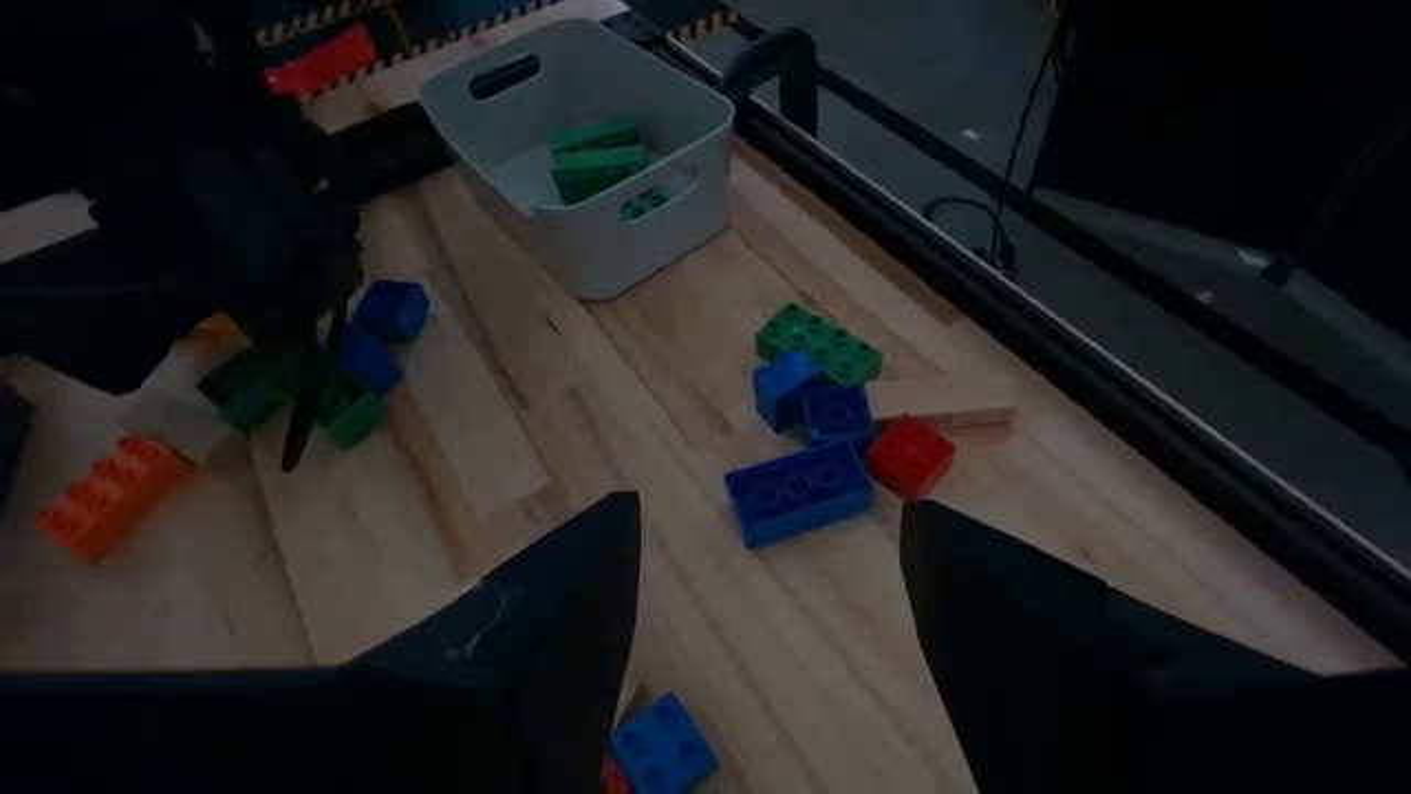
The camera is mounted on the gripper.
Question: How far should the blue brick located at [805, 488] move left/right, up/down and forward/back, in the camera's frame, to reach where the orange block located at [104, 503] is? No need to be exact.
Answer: 36 cm left, then 1 cm down, then 3 cm forward

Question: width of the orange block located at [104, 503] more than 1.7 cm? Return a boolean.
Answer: true

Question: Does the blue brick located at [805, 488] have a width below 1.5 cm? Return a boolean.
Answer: false

